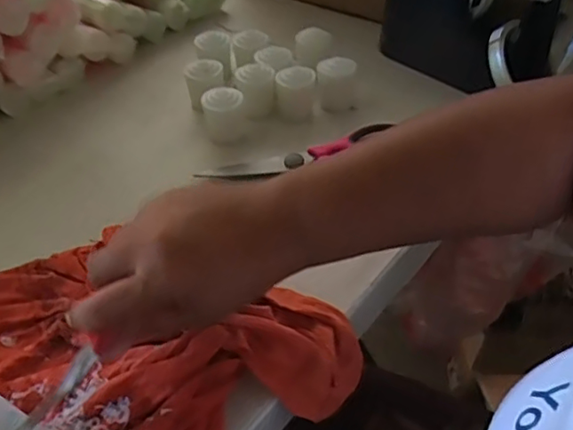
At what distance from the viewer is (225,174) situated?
19.69 inches

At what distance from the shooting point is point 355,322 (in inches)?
16.28

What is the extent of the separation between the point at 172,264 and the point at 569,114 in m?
0.236

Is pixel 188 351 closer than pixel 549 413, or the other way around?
pixel 549 413

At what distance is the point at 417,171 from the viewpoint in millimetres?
333

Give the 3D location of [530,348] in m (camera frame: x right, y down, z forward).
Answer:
(0.437, 0.240, 1.038)

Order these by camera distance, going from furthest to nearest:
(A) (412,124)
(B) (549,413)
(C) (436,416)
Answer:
(C) (436,416)
(A) (412,124)
(B) (549,413)

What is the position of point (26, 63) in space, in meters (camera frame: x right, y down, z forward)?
(-0.262, -0.153, 0.574)

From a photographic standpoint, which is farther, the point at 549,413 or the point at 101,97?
the point at 101,97

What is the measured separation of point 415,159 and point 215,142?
262mm

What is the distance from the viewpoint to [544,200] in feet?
1.106

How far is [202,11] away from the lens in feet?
2.462

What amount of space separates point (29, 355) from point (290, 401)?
0.173 meters

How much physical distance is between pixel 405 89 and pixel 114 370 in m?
0.418

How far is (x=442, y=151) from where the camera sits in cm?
33.0

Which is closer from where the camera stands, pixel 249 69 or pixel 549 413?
pixel 549 413

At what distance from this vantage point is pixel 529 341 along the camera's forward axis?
1.041m

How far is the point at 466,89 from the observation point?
0.584 m

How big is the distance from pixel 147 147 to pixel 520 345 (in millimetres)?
797

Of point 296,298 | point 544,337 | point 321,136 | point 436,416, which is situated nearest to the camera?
point 296,298

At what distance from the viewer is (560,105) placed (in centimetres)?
32.9

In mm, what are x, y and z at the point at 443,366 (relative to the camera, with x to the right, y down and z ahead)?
(294, 284, 1083)

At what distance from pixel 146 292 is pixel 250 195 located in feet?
0.246
